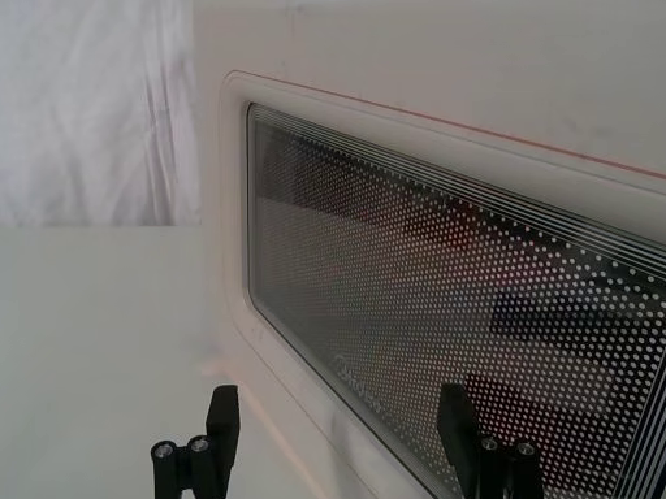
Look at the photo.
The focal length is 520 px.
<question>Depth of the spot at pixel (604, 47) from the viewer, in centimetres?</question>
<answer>11.8 centimetres</answer>
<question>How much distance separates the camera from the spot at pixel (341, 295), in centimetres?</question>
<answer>24.1 centimetres</answer>
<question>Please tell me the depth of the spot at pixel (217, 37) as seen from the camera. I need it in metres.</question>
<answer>0.274 metres</answer>
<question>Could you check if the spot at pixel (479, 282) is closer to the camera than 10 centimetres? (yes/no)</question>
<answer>no</answer>
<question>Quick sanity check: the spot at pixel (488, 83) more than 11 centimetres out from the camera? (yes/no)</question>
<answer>yes</answer>
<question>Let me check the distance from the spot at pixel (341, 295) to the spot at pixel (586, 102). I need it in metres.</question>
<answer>0.141 metres</answer>
